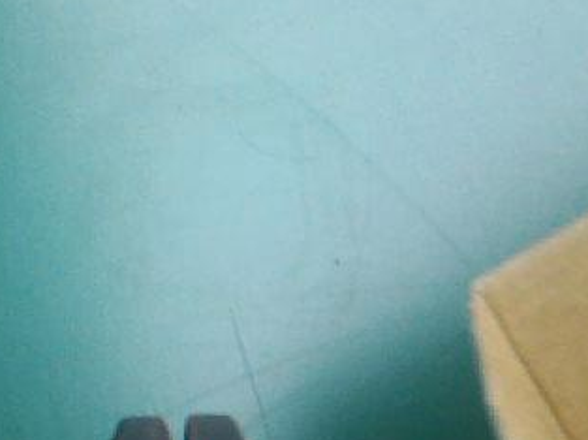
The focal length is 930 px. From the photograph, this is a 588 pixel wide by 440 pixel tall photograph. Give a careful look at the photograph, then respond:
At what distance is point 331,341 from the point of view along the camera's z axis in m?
0.32

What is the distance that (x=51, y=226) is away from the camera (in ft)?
1.04

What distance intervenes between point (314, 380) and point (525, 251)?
3.53 inches

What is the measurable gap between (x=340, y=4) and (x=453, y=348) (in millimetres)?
134

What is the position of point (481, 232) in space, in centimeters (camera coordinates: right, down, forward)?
(6.6, 0.4, 34.3)

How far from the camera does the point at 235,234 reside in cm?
32.7

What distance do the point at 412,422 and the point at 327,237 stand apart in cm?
6.9

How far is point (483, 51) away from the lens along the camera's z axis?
1.191 ft

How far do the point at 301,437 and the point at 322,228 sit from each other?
73mm

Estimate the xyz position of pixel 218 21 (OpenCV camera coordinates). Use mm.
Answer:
(-28, -74, 348)

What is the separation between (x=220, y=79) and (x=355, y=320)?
0.10m

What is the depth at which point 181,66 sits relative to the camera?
0.34 m

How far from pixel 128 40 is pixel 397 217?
11.7 cm

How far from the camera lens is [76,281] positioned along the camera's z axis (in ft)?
1.03

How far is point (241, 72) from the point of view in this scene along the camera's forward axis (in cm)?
34.4

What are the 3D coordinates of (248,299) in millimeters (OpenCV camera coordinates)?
(-16, 28, 322)

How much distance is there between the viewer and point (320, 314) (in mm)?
325

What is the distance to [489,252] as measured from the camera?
0.34 m
